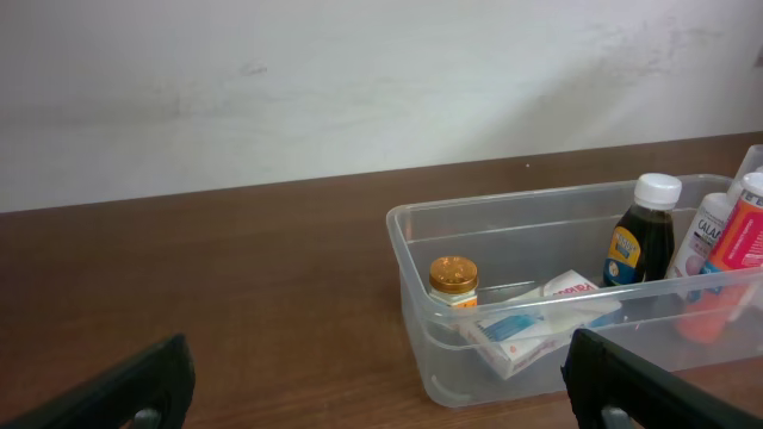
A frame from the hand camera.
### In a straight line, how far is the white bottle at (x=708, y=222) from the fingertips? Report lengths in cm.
35.4 centimeters.

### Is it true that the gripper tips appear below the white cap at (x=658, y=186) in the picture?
Yes.

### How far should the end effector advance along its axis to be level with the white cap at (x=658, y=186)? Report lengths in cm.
21.3 centimeters.

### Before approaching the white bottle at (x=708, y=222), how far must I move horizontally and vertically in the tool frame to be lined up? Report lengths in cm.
Right: 27.2 centimeters and down: 7.4 centimeters.

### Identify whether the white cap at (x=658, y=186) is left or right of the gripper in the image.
Right.

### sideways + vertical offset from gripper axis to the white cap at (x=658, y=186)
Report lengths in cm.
Right: 21.9 centimeters and down: 4.1 centimeters.

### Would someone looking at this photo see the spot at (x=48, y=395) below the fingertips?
Yes.

